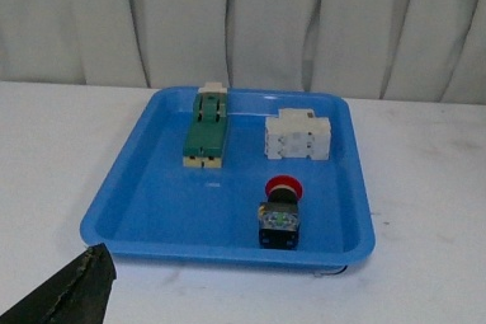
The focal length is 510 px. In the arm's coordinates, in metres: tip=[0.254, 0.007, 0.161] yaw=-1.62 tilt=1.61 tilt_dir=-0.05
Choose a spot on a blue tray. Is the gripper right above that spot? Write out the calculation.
Blue tray: pixel (164, 210)
Where the gripper would land: below the image
Gap right in the image: about -0.101 m
Gap up in the image: about 0.349 m
Image right, in the arm's axes = (cos(yaw), sin(yaw)) = (cos(-1.62), sin(-1.62)) = (-0.049, -0.999)
Image up, in the arm's axes = (-sin(yaw), cos(yaw)) = (0.999, -0.049)
Move = gap right * image right + gap up * image up = -0.101 * (-0.049, -0.999) + 0.349 * (0.999, -0.049) = (0.354, 0.084) m
Goal = tip + move = (0.254, 0.007) + (0.354, 0.084) = (0.608, 0.091) m
Length of the move = sqrt(0.354^2 + 0.084^2) = 0.364 m
Lined up (within 0.02 m)? 0.364 >= 0.02, so no
